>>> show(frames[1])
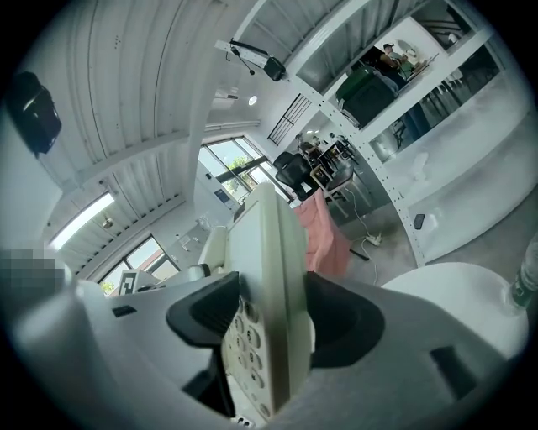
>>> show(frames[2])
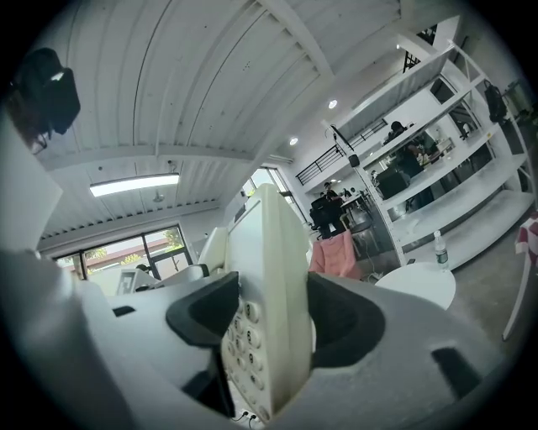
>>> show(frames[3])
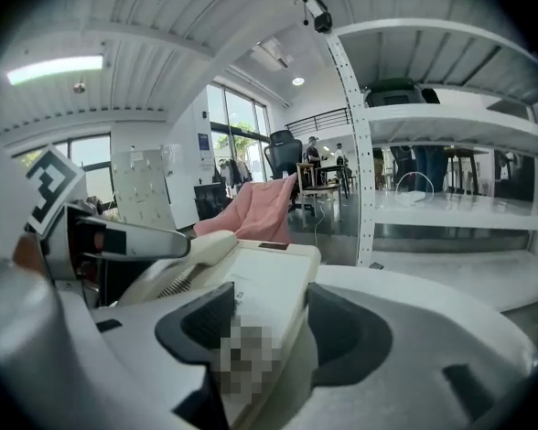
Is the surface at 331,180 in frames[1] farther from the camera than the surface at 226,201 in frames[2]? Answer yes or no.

no

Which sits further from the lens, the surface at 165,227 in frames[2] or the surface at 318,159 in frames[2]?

surface at 318,159 in frames[2]

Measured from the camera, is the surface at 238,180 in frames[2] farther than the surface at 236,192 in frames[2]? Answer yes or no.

no

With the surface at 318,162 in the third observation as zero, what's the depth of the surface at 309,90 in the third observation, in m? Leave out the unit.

1.70

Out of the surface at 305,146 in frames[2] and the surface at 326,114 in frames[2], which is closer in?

surface at 326,114 in frames[2]

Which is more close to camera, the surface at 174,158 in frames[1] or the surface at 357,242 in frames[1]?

surface at 357,242 in frames[1]

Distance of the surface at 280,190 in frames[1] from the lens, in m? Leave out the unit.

5.88

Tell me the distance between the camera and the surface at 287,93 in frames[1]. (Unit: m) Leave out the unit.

4.82

